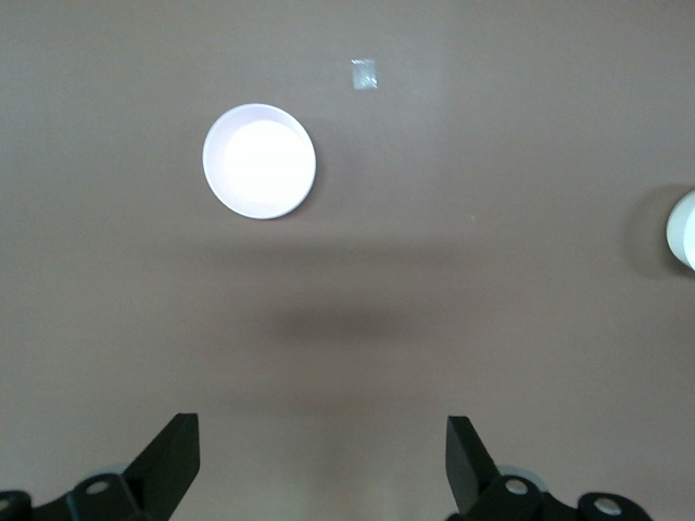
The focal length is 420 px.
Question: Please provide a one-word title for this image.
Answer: Tabletop

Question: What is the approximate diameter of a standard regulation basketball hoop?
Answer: A standard regulation basketball hoop has an inner diameter of approximately 46 centimetres (18 inches).

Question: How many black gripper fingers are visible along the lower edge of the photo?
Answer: Two gripper fingers

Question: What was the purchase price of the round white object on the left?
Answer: The photo cannot show this.

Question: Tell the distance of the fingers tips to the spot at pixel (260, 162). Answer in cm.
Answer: 38.2 centimetres

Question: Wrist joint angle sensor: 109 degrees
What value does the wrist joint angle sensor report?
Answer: The wrist joint angle sensor reports 109 degrees.

